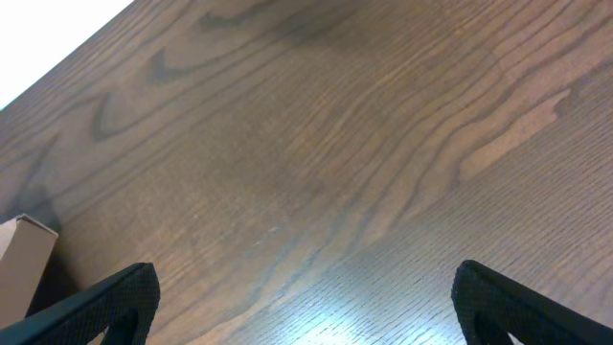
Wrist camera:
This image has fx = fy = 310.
> Estimate how far from the lens the point at (421, 314) is.
a: 0.437 meters b: 0.289 meters
b
> Estimate how far from the lens the point at (591, 247) is.
a: 0.511 meters b: 0.272 meters
b
> Estimate how far from the lens the point at (230, 124) is.
a: 0.168 meters b: 0.316 meters
b
> Estimate how far from the lens the point at (312, 84) is.
a: 0.167 meters b: 0.050 meters c: 0.306 meters d: 0.091 meters
c
> Estimate how far from the lens the point at (425, 166) is.
a: 0.195 meters b: 0.131 meters c: 0.291 meters
c
> Estimate how far from the lens the point at (436, 330) is.
a: 0.080 meters b: 0.043 meters c: 0.287 meters d: 0.152 meters
c
> From this vantage point, how far off is the point at (422, 315)?
a: 0.592 meters b: 0.141 meters c: 0.289 meters
c
